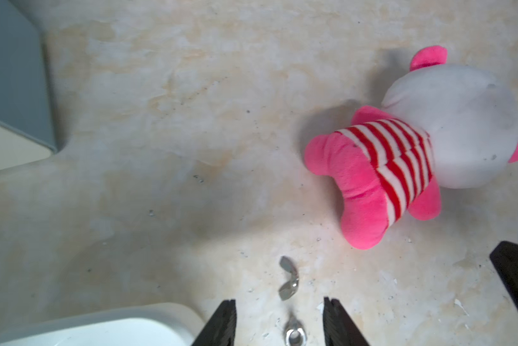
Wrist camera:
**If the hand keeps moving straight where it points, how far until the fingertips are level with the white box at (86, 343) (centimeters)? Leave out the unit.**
4.0

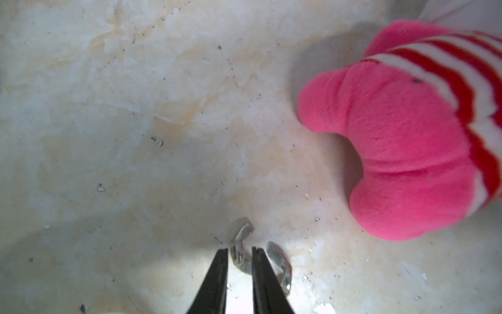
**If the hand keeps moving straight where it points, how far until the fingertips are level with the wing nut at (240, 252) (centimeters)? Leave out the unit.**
2.0

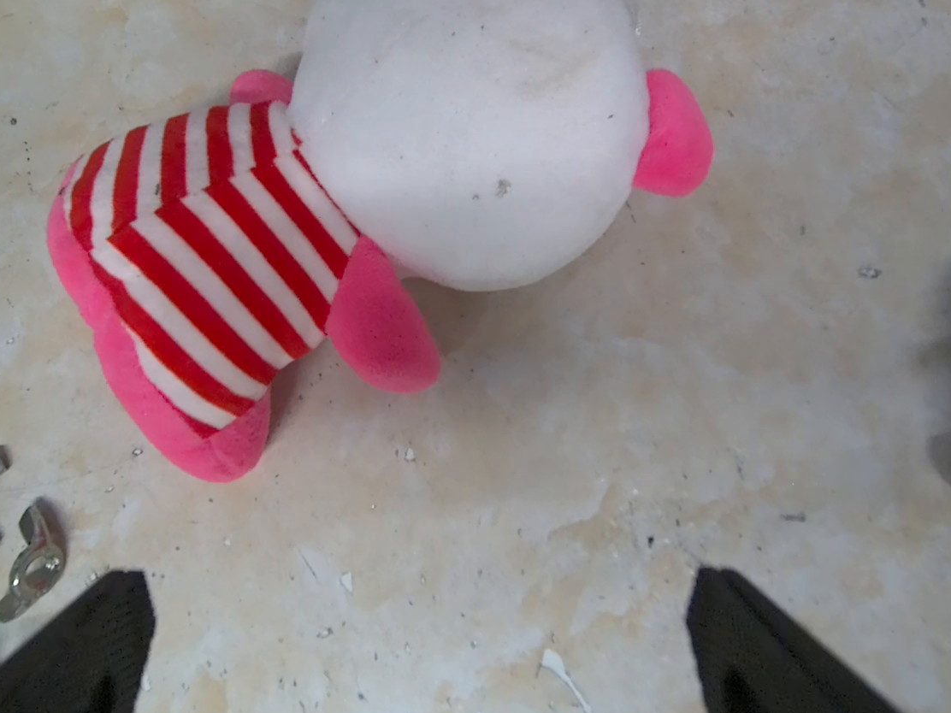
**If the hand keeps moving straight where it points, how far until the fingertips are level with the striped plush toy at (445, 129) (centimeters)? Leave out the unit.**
8.6

